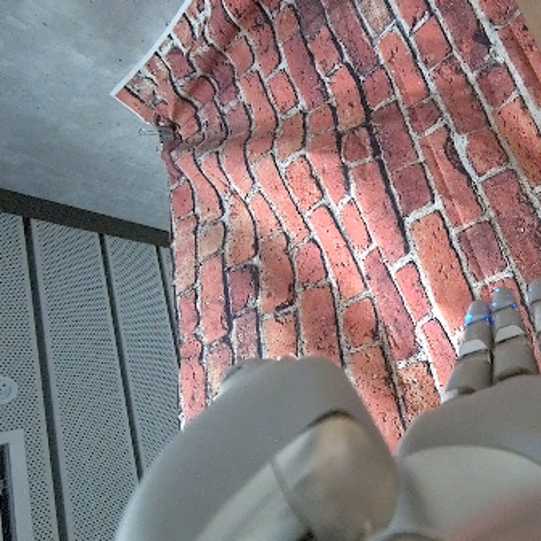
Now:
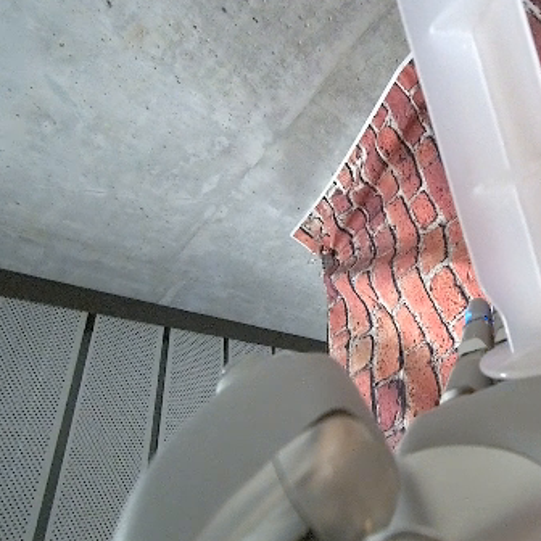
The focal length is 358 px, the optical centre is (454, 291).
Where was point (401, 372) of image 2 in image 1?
[256, 258]
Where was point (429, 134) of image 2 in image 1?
[289, 2]
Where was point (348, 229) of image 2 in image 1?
[192, 99]
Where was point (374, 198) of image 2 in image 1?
[224, 67]
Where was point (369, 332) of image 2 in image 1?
[221, 218]
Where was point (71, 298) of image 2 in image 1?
out of view
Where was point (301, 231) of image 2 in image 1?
[127, 91]
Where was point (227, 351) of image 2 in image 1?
[31, 234]
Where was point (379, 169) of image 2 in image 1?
[228, 32]
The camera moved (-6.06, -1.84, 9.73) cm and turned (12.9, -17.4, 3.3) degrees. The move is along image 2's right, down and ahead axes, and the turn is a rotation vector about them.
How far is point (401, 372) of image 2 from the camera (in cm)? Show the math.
In image 1: (256, 258)
Lens distortion: small, but non-square pixels can throw off triangulation
Depth by eye ≈ 71.3 cm
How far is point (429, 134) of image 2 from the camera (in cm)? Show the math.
In image 1: (289, 2)
Lens distortion: small, but non-square pixels can throw off triangulation
Depth by eye ≈ 94.9 cm
